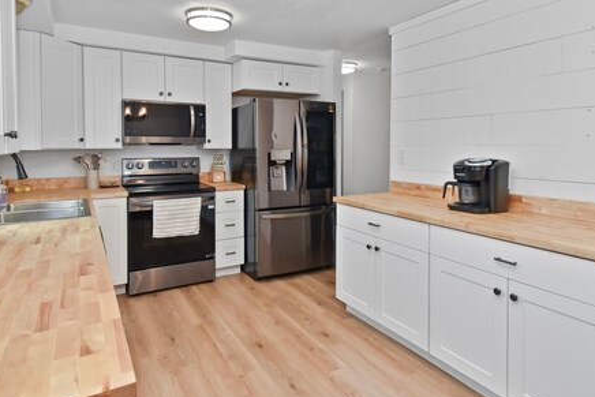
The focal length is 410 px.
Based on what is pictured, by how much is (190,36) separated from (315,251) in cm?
233

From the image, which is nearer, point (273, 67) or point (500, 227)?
point (500, 227)

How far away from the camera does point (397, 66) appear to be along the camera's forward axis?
3.31m

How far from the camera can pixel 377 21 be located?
324cm

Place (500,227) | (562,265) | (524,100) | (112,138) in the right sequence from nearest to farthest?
1. (562,265)
2. (500,227)
3. (524,100)
4. (112,138)

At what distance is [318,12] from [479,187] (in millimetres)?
1743

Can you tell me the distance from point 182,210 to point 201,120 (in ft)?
3.05

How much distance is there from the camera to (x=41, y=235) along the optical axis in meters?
1.78

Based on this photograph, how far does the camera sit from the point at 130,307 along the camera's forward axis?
324 cm

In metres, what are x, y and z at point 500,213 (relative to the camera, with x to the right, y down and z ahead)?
(1.16, 0.08, 2.36)

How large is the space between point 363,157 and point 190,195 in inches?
124

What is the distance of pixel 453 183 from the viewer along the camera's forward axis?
2443 mm

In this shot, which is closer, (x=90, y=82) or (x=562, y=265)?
(x=562, y=265)

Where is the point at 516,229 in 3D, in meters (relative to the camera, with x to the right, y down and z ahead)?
(1.01, 0.14, 1.91)

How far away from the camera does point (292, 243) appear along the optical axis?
3.98m

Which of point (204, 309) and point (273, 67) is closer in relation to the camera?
point (204, 309)

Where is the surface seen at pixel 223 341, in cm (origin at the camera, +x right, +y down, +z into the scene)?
(-48, 93, 269)

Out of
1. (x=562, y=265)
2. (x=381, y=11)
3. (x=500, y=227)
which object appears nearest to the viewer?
(x=562, y=265)

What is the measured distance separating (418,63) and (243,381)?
98.6 inches

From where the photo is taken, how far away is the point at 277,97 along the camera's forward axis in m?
4.52

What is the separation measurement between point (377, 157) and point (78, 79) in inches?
161

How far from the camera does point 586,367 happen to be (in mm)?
1584

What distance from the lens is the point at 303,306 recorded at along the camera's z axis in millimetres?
3281
